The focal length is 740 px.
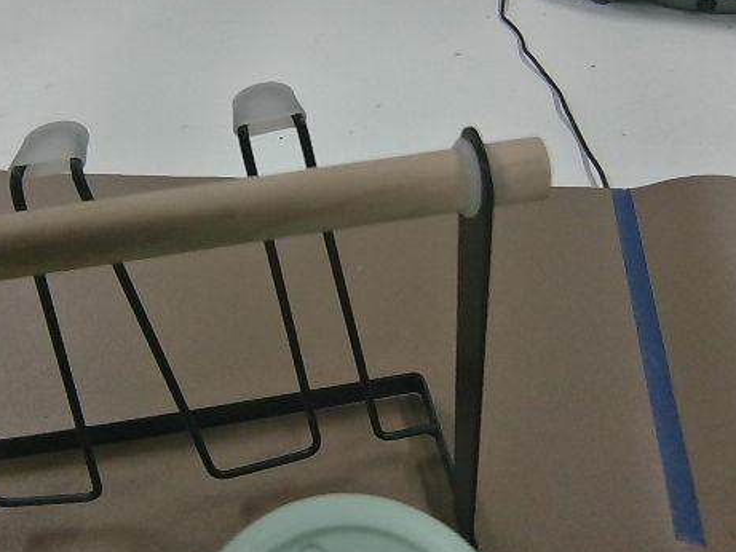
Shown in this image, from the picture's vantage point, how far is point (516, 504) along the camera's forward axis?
0.293 m

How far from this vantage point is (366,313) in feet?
1.182

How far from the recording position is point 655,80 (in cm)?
66.3

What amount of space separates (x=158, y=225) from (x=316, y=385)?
19.3 centimetres

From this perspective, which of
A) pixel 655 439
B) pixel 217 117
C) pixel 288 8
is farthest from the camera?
pixel 288 8

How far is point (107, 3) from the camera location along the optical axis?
839mm

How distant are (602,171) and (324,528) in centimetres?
49.8

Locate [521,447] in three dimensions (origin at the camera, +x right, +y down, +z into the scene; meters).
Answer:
(0.062, 0.069, 0.309)

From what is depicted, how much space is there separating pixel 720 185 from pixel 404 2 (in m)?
0.486

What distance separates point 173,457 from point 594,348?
19.0 cm

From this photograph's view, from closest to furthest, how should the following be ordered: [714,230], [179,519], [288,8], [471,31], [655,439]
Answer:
[179,519], [655,439], [714,230], [471,31], [288,8]

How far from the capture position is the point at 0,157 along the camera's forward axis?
64.1 centimetres

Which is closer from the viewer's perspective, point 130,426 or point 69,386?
point 69,386

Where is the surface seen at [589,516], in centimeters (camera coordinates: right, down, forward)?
(8.3, 9.0, 29.0)

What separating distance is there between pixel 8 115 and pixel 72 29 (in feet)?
0.547

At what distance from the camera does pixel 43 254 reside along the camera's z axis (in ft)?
0.489

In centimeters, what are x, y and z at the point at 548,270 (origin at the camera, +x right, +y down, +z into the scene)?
(8.9, -0.3, 37.5)

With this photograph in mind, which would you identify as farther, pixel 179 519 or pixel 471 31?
pixel 471 31

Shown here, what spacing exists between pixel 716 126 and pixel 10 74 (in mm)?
669

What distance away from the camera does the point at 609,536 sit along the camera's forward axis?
0.931ft

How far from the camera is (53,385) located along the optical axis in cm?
33.9

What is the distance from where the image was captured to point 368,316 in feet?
1.179

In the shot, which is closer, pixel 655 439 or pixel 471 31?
pixel 655 439
